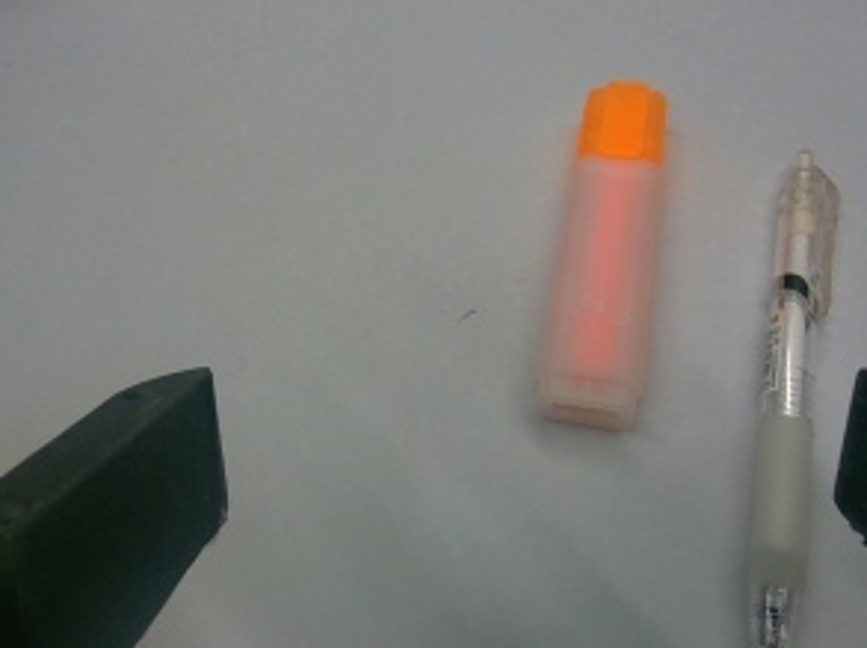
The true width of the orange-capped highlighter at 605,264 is 1.0 inches.
